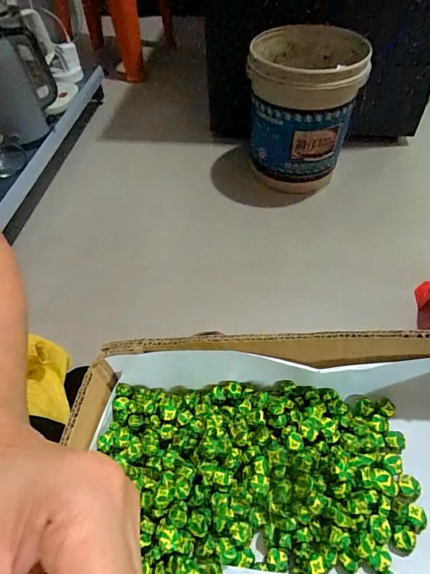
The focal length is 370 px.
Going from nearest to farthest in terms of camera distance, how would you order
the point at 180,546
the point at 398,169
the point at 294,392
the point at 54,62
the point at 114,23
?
the point at 180,546 → the point at 294,392 → the point at 398,169 → the point at 54,62 → the point at 114,23

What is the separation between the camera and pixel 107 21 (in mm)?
1573

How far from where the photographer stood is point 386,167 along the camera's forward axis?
1.061 m

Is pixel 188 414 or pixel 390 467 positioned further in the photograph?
pixel 188 414

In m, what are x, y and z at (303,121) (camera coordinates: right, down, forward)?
(0.203, -0.377, 0.856)

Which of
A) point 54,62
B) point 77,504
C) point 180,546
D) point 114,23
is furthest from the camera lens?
point 114,23

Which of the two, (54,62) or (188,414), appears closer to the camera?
(188,414)

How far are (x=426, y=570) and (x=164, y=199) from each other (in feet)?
3.434

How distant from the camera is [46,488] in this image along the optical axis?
0.116m

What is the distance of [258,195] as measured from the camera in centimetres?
106.2

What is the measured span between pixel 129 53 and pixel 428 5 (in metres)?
1.273

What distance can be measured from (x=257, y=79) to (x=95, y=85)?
0.802m

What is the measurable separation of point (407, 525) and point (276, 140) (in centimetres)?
88.6

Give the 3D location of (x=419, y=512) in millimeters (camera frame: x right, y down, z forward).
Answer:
(119, 131, 218)

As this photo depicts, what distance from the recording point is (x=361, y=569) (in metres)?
0.210

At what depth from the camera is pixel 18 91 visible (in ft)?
3.097

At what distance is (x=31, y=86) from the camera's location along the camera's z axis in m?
0.975

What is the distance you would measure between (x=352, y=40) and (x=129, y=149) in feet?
2.204

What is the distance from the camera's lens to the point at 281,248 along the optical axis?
107.2 cm

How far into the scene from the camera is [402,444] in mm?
244

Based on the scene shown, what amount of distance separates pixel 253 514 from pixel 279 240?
2.903 ft

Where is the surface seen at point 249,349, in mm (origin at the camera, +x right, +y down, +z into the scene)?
(24, 43, 261)

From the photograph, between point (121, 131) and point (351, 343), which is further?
point (121, 131)
